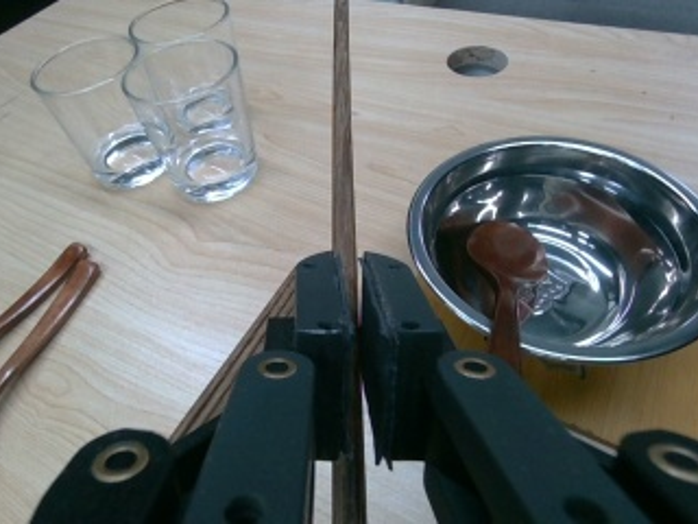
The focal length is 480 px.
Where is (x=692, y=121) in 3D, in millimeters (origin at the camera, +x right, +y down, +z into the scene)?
(234, -96, 343)

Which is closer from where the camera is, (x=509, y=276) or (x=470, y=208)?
(x=509, y=276)

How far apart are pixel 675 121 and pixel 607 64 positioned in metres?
0.080

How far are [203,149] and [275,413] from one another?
0.264 m

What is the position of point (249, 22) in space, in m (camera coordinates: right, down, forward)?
(-0.106, -0.254, 0.495)

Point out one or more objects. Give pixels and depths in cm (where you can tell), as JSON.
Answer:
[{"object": "brown wooden spoon", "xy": [504, 260], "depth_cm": 24.8}, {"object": "wooden coaster", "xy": [659, 394], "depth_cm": 22.3}, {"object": "steel bowl", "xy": [688, 230], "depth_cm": 22.9}, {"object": "dark wooden chopstick", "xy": [341, 143]}]

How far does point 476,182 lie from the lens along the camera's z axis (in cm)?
26.8

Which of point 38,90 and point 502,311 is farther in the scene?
point 38,90

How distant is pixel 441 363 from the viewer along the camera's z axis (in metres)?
0.073

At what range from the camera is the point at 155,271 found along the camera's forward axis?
11.44 inches

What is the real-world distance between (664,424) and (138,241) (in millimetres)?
305

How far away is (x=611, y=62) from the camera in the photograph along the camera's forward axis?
0.395m

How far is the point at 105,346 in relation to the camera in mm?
260

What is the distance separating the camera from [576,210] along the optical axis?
267 millimetres

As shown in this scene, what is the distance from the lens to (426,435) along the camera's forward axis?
0.080 metres

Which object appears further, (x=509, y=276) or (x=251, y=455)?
(x=509, y=276)

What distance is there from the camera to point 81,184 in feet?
1.149

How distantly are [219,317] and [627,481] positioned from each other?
0.770ft
